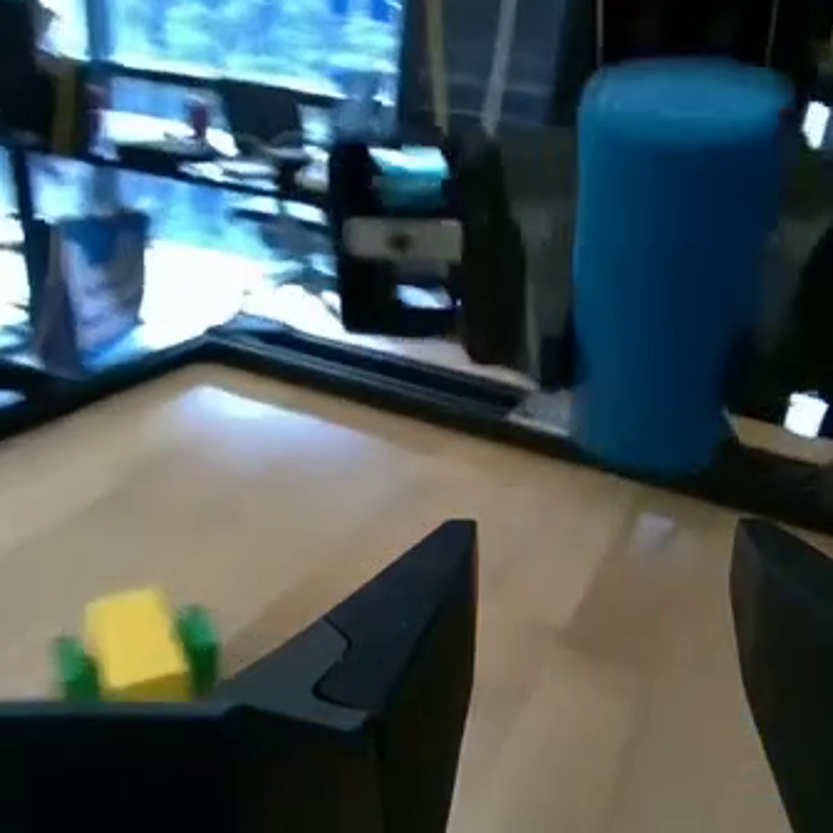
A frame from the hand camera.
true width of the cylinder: 2.9 centimetres
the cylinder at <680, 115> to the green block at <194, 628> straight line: 31.2 centimetres
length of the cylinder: 6.8 centimetres
